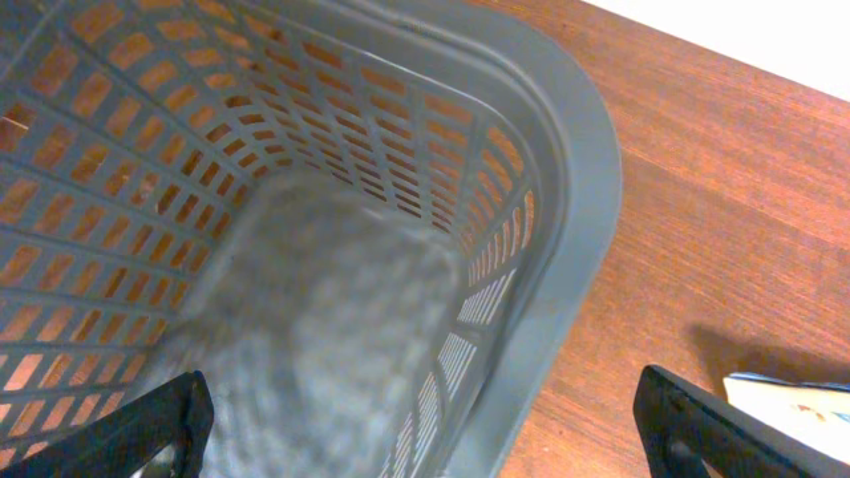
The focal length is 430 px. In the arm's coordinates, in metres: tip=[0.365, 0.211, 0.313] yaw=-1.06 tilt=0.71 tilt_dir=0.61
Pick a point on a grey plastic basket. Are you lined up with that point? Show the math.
Grey plastic basket: pixel (175, 100)
Spot straight below the gripper: (454, 359)
Error right in the picture ~ -0.188 m
Error up in the picture ~ 0.175 m
Picture right, in the arm's axes = (cos(yaw), sin(yaw)) = (cos(-1.06), sin(-1.06)) = (0.489, -0.872)
Picture up, in the arm's axes = (-sin(yaw), cos(yaw)) = (0.872, 0.489)
Move = error right * picture right + error up * picture up = -0.188 * (0.489, -0.872) + 0.175 * (0.872, 0.489) = (0.061, 0.250) m
Goal = tip + move = (0.365, 0.211) + (0.061, 0.250) = (0.426, 0.461) m
Length of the move = sqrt(0.061**2 + 0.250**2) = 0.257 m
Lined up (within 0.02 m)? 0.257 >= 0.02, so no
